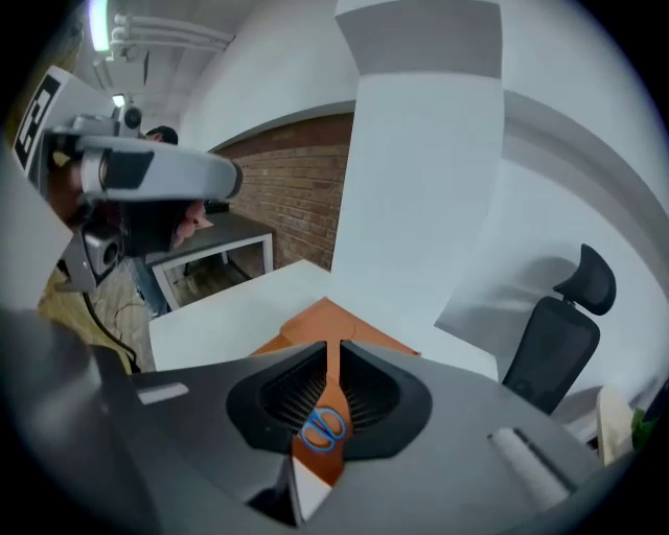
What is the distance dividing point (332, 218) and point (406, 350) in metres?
0.67

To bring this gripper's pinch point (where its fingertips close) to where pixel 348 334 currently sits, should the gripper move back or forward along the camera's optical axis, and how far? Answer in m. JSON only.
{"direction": "forward", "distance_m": 0.190}

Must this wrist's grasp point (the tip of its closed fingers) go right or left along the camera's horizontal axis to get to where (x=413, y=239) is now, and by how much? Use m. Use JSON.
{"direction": "right", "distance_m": 0.235}

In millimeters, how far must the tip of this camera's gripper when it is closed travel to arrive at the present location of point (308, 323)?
219

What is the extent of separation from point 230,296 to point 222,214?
133.9cm

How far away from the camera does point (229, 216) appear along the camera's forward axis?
1.27 m

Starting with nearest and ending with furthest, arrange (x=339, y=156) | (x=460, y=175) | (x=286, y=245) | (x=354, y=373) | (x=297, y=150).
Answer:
(x=354, y=373)
(x=460, y=175)
(x=339, y=156)
(x=297, y=150)
(x=286, y=245)

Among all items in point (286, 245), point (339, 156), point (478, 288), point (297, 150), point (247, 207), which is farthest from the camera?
point (247, 207)

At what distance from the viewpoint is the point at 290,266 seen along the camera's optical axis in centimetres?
62.8

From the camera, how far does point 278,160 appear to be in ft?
2.82

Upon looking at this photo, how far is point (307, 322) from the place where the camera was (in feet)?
1.02

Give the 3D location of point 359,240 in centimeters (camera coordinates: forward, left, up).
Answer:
(52.2, -8.9, 8.0)

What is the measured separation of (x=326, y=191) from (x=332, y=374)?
0.76m

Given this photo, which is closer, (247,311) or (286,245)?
(247,311)

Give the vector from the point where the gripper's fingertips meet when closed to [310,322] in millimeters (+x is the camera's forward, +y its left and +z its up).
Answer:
(207, 38, -67)

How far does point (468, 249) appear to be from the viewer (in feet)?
1.08

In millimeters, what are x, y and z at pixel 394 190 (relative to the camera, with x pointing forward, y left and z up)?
(399, -173, 207)

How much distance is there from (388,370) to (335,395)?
265 mm

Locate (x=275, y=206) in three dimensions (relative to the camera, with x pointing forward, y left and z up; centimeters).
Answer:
(101.7, 39.6, 40.4)

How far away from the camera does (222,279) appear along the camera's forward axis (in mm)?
1855

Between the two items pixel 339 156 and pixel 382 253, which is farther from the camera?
pixel 339 156

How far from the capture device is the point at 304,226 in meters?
0.92

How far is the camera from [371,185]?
43.3 centimetres

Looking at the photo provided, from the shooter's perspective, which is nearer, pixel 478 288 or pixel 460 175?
pixel 460 175

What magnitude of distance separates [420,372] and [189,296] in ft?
7.43

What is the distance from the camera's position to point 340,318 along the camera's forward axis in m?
0.33

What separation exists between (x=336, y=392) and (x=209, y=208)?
74.91 inches
